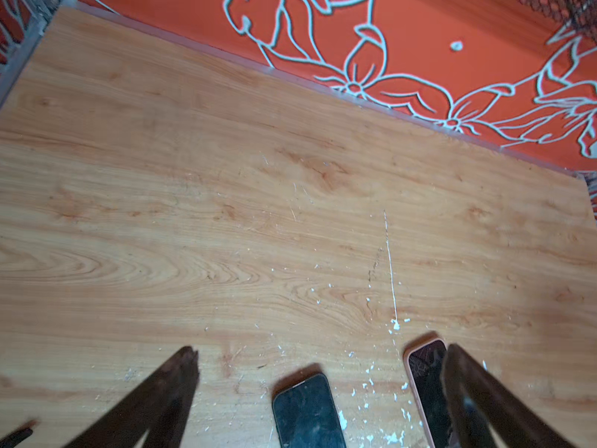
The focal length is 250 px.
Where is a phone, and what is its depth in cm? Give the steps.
Pixel: (303, 405)
Opposite edges: (276, 424), (335, 409)
Size in pixels = sqrt((335 - 276)^2 + (424 - 409)^2) = 61 px
Actual size: about 7.5 cm
Depth = focal length * actual size / size in pixels = 250 * 7.5 / 61 = 30.7 cm
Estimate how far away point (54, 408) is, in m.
0.26
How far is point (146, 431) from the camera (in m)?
0.07
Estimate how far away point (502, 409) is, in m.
0.07
